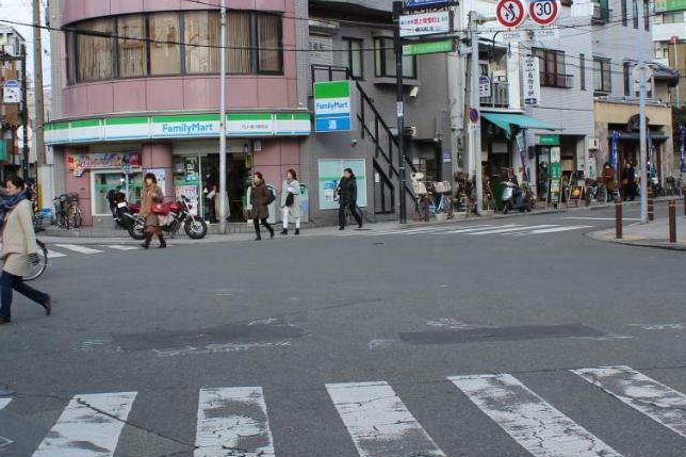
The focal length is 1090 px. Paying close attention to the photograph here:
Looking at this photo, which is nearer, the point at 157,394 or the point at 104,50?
the point at 157,394

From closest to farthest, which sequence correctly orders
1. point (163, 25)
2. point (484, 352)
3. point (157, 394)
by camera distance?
1. point (157, 394)
2. point (484, 352)
3. point (163, 25)

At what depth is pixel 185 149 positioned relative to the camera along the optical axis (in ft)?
111

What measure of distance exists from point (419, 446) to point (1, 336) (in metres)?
6.59

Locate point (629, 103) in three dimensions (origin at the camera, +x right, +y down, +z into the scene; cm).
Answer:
(1496, -655, 5747)

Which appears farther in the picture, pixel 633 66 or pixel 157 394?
pixel 633 66

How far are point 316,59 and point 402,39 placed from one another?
3.26 metres

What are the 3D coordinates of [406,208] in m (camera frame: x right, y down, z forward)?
(2.17, -0.71, 37.46)

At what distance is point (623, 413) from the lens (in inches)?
294

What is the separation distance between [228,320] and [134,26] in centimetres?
2255

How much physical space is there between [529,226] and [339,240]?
7.11 metres

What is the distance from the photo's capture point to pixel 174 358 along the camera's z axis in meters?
10.1

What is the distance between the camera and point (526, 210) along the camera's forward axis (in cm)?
4186

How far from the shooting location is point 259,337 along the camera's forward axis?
11.2m

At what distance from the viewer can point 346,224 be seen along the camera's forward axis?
35407mm

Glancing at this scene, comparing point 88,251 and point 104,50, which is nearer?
point 88,251

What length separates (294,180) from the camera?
98.7ft

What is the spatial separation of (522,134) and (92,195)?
2066 centimetres

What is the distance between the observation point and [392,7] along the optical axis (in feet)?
121

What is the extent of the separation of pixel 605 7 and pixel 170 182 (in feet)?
93.3

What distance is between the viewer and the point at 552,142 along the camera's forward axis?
4909 cm

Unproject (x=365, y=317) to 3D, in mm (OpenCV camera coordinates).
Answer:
(255, 1015, 12421)

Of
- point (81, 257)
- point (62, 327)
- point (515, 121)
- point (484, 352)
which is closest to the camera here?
point (484, 352)
